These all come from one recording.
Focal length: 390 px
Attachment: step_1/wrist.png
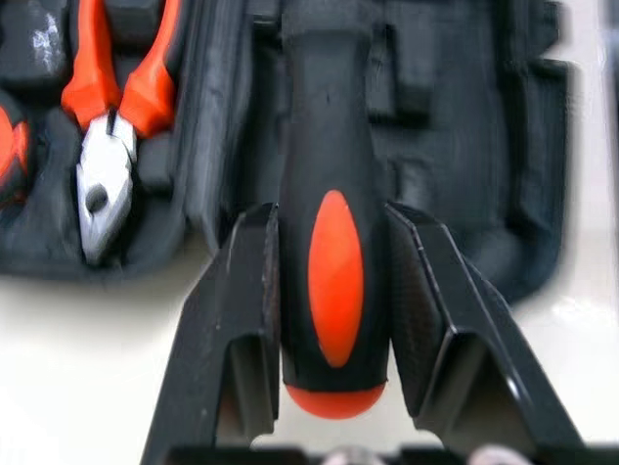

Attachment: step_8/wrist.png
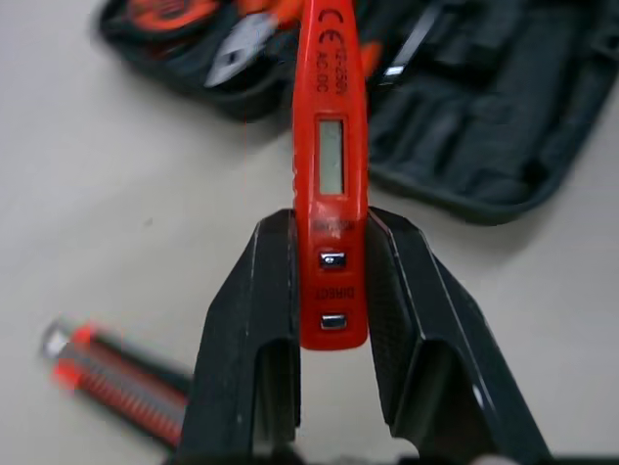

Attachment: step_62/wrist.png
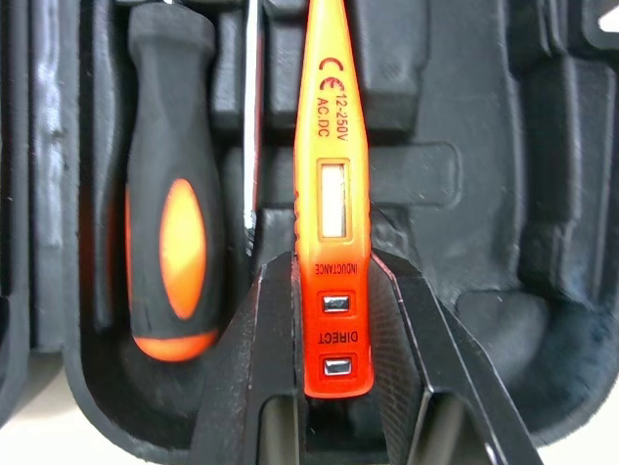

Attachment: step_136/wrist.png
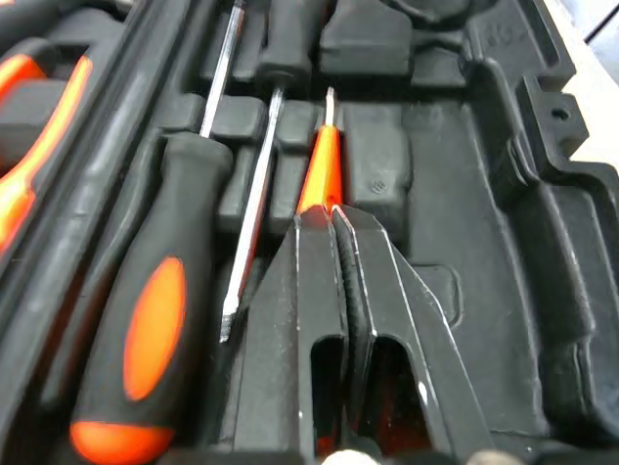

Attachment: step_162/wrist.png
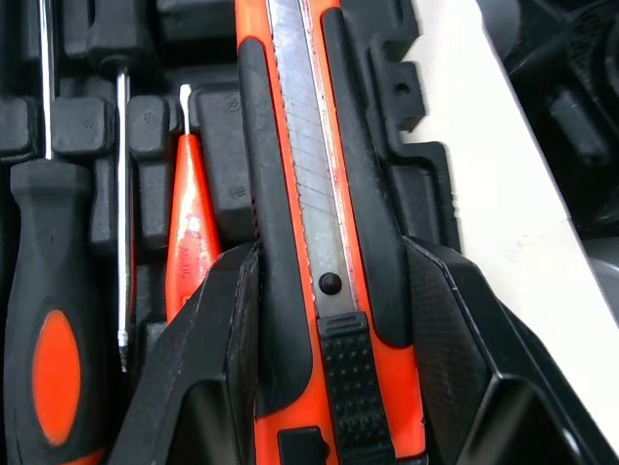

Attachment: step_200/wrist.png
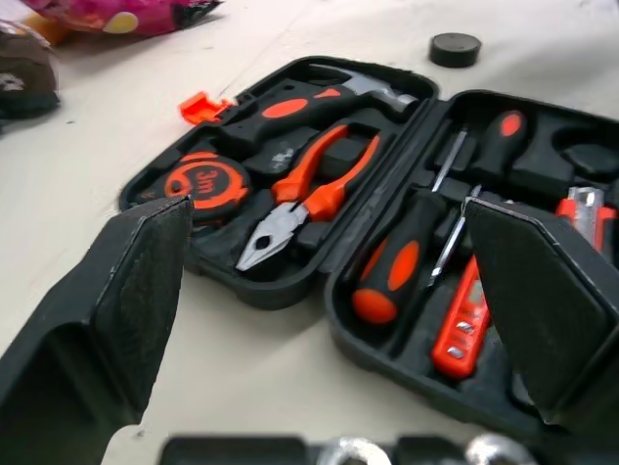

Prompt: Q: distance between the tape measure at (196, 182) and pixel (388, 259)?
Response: 13.3 cm

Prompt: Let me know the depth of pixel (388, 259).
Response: 19.9 cm

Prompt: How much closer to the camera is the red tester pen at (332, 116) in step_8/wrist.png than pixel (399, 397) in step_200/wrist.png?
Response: 7.5 cm

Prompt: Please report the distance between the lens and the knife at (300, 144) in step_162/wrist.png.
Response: 9.6 cm

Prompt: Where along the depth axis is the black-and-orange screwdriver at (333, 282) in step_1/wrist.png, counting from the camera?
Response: 7.3 cm

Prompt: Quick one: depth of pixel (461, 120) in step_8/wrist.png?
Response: 19.8 cm

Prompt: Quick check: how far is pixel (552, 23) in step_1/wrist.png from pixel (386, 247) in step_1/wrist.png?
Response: 16.9 cm

